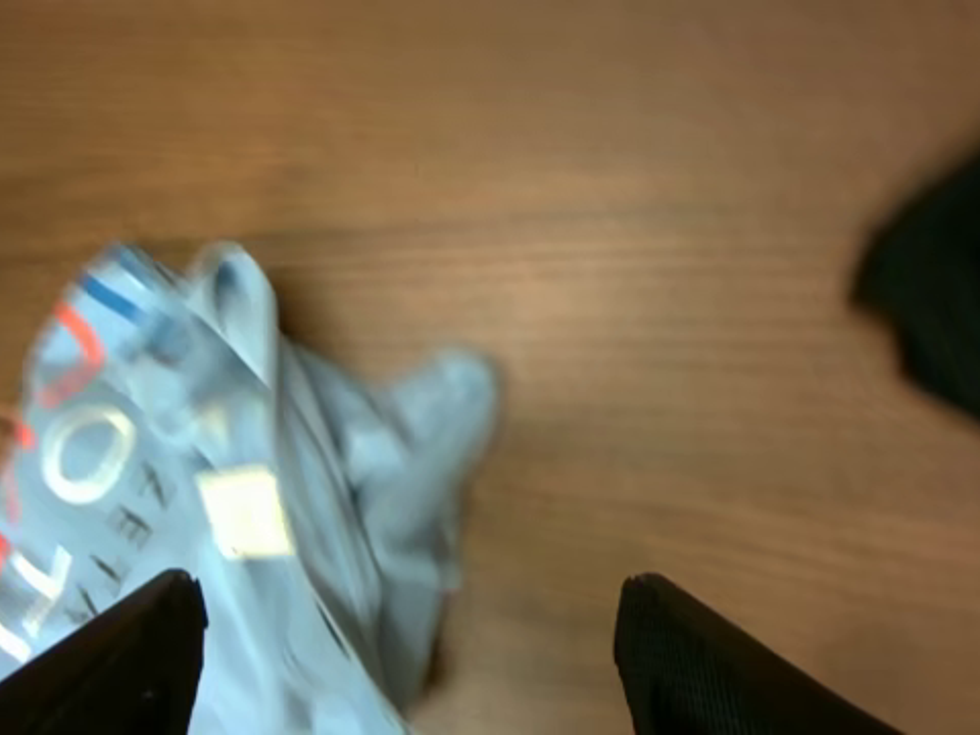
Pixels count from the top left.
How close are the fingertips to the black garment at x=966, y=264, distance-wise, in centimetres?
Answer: 26.2 centimetres
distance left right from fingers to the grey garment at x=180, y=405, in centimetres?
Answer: left by 8.2 centimetres
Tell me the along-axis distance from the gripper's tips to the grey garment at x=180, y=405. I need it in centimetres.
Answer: 13.7 centimetres
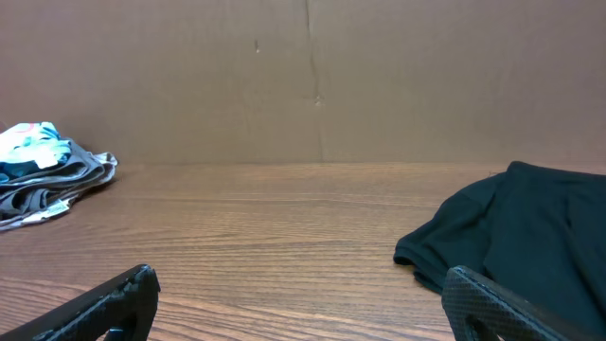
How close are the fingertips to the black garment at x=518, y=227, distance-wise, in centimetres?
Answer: 38.3 centimetres
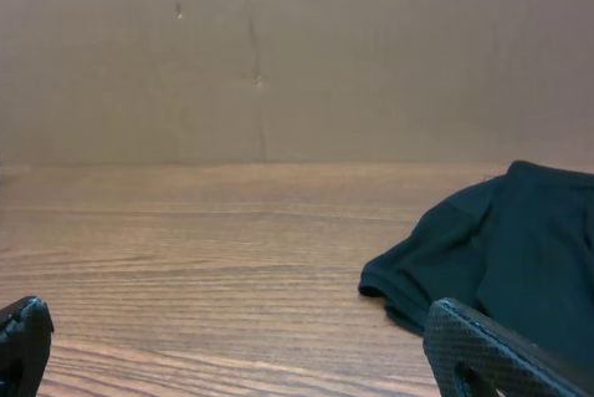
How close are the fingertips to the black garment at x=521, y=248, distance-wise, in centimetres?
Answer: 38.1 centimetres
